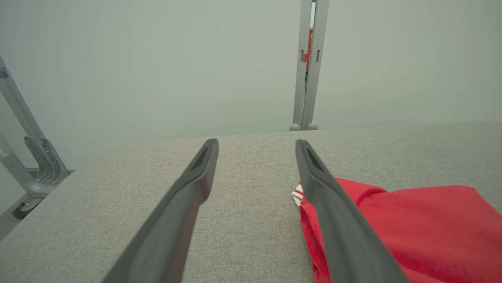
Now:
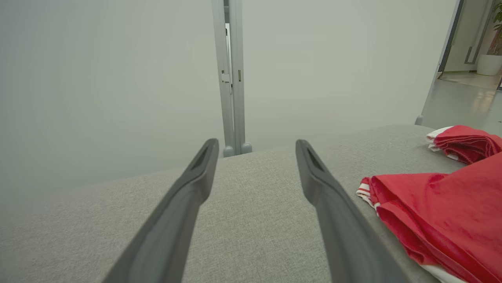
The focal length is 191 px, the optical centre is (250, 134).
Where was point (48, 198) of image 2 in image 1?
[170, 142]
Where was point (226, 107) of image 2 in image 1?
[300, 86]
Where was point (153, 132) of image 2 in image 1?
[233, 103]
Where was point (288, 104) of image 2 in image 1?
[363, 88]
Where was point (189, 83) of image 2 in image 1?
[269, 61]
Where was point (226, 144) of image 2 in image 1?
[294, 122]
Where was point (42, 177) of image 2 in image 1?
[145, 131]
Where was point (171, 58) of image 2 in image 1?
[257, 36]
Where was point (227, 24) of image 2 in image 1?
[314, 3]
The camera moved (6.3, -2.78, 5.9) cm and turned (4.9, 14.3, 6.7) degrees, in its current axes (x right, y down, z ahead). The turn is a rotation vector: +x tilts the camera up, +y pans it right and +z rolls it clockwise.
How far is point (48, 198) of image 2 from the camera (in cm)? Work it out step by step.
In image 1: (170, 142)
Lens distortion: too large to triangulate
Estimated depth ~ 29.1 cm
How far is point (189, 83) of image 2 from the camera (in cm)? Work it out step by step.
In image 1: (269, 61)
Lens distortion: small
With the camera's turn undone = (269, 61) rotated by (-4.9, -14.3, -6.7) degrees = (214, 80)
Shift in x = 214 - 189 = 25 px
Pixels from centre = 214 - 250 = -36 px
Depth = (focal length * move right - pixels from centre * move ahead) / shift = (191 * 6.3 - (-36) * 5.9) / 25 = (1203.3 - (-212.4)) / 25 = 1415.7 / 25 = 56.6 cm
